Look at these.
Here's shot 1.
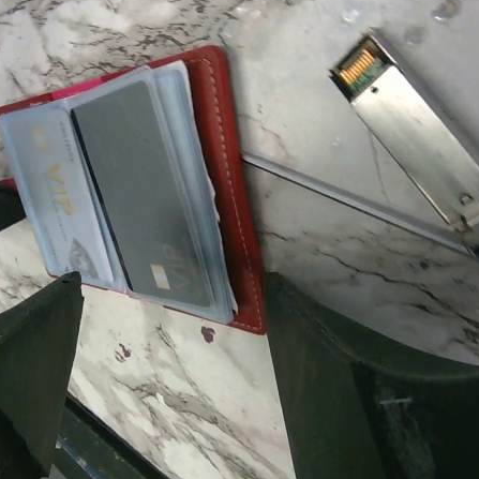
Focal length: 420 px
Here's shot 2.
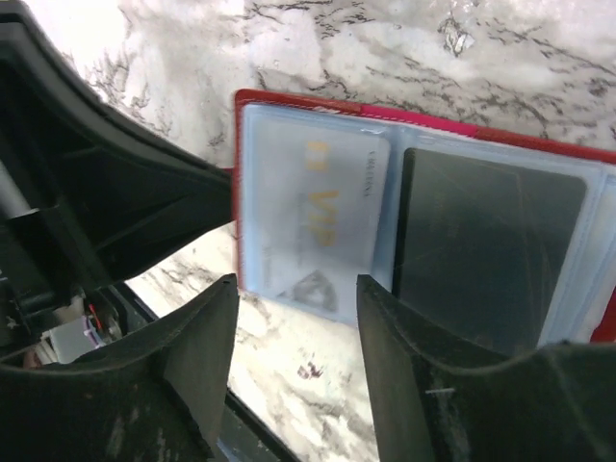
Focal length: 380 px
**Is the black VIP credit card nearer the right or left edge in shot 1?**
left

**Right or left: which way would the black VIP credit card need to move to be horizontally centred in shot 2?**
left

